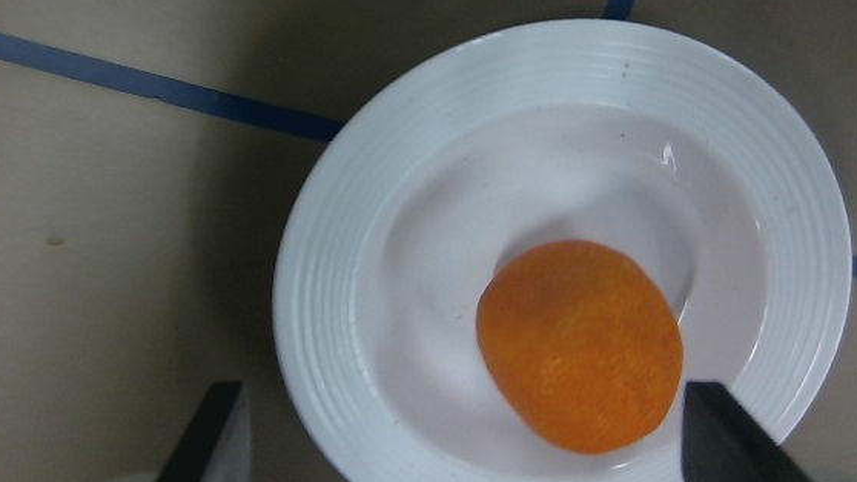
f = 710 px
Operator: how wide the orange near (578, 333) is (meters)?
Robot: 0.066 m.
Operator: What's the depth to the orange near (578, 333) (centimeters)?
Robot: 23.5 cm.
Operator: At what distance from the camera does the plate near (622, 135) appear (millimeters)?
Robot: 266 mm.
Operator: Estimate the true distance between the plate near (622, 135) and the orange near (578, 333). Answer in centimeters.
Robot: 7.7 cm.
